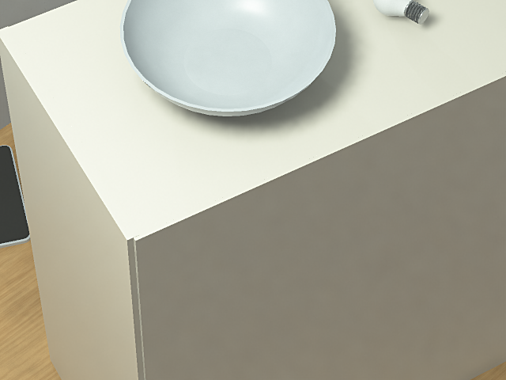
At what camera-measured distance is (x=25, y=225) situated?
6.736ft

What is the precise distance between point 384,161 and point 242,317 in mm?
210

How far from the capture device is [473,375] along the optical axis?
1936 mm

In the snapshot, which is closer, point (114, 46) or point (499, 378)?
point (114, 46)

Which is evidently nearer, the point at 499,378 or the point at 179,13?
the point at 179,13

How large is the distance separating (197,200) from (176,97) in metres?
0.100

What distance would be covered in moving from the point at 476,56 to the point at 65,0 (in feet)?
3.965

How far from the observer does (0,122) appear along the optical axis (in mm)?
2635

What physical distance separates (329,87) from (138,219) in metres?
0.219

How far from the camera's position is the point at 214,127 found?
1.414m

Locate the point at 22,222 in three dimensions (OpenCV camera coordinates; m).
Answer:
(-0.292, 0.041, 2.056)

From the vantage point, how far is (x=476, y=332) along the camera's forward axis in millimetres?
1846

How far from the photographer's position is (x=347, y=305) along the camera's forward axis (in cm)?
162.9

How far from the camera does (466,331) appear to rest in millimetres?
1828

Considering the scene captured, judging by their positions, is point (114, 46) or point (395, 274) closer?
point (114, 46)

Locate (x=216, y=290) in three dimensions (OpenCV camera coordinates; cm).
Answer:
(-3.3, 9.1, 147.1)

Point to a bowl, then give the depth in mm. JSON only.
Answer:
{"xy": [228, 51], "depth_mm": 1461}

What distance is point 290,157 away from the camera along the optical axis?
139.5 centimetres
